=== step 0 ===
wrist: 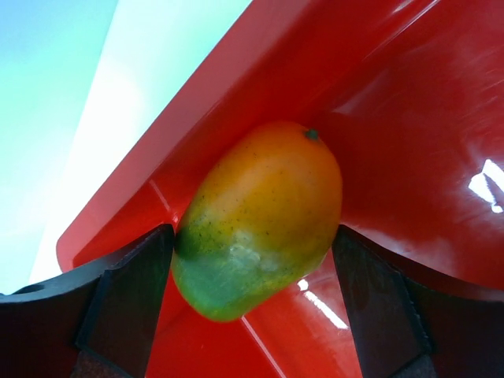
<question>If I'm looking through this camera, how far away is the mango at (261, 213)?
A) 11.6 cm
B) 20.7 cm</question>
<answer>A</answer>
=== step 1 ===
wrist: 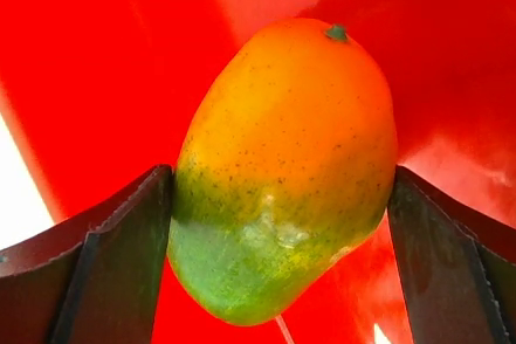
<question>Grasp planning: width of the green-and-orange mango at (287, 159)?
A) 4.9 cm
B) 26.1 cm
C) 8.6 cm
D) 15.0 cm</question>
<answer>C</answer>
